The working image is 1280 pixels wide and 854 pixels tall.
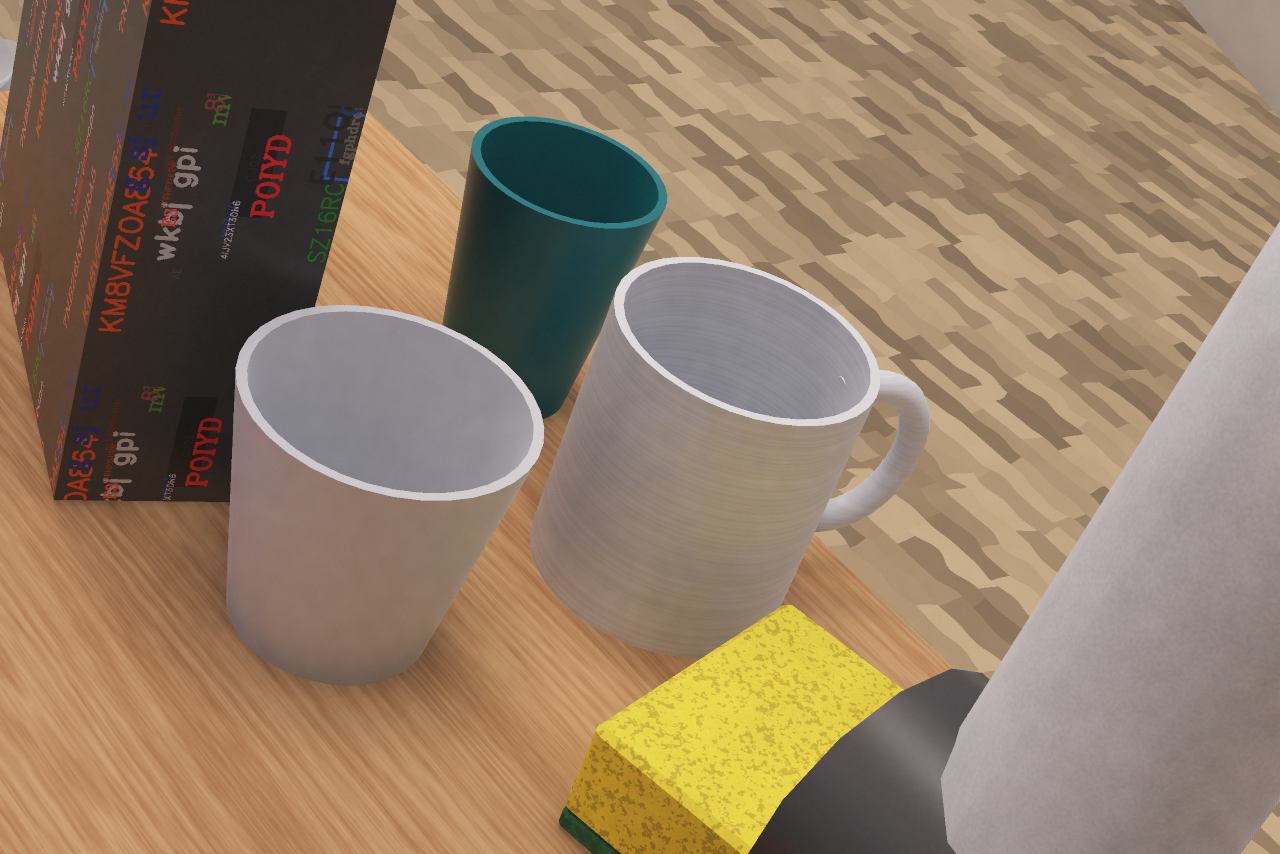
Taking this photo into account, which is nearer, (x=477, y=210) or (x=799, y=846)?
(x=799, y=846)

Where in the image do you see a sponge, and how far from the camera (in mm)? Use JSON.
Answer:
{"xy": [721, 742], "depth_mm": 570}

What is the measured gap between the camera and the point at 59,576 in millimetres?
598

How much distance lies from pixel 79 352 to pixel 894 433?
2.064 metres

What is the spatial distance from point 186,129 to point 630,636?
202 mm

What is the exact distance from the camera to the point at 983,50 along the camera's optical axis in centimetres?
366.6

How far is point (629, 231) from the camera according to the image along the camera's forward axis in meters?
0.677

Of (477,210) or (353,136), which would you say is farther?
(477,210)

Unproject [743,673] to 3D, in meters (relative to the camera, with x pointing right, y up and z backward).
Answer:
(0.029, -0.068, -0.595)

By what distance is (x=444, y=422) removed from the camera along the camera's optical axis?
0.618 m

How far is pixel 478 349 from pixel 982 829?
245mm

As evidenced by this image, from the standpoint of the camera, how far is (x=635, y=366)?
0.611m

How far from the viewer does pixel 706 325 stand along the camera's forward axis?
67.7 centimetres

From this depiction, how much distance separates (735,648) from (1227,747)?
0.753 ft

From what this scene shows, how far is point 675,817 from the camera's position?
21.74 inches

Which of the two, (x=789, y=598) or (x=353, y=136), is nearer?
(x=353, y=136)

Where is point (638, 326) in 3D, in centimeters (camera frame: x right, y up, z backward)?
(0.0, 3.1, -66.5)

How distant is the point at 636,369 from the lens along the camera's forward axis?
0.611 m
